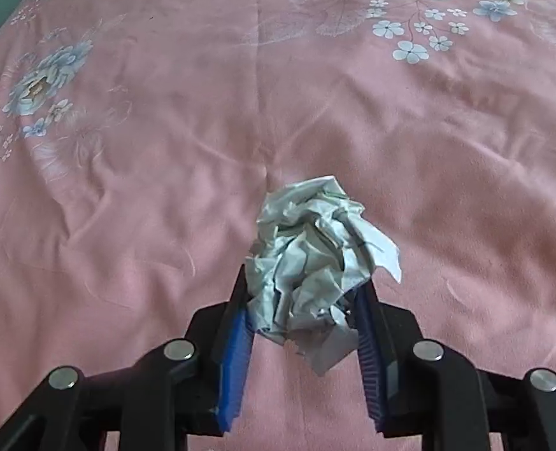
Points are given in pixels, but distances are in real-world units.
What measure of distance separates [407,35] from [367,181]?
0.611 feet

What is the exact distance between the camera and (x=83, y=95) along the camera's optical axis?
470 mm

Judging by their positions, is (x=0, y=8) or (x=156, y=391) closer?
(x=156, y=391)

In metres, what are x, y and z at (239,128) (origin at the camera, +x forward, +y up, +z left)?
(0.346, 0.088, 0.035)

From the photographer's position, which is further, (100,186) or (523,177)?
(100,186)

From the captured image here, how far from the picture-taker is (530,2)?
1.094 ft

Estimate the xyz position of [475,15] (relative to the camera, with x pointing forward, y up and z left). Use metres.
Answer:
(0.341, 0.227, -0.215)

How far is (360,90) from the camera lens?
0.327 meters

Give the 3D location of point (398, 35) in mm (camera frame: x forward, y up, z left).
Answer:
(352, 193, -122)

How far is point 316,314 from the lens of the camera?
9.6 cm

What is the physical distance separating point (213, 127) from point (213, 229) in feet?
0.365

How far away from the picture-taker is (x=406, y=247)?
251mm

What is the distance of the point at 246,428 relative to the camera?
0.720ft

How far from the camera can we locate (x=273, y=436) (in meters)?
0.213

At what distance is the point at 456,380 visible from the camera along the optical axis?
0.216 ft

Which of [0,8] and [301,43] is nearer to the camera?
[301,43]

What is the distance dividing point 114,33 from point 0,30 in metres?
0.737

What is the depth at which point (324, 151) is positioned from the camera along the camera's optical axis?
30.6 centimetres

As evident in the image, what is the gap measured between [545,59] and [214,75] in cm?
34.9

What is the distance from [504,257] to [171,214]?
0.257 m

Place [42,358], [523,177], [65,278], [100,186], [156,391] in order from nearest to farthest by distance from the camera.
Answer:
[156,391]
[523,177]
[42,358]
[65,278]
[100,186]

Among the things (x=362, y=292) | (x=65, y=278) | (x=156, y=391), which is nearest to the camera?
(x=156, y=391)

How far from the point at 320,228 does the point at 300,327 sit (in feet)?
0.089
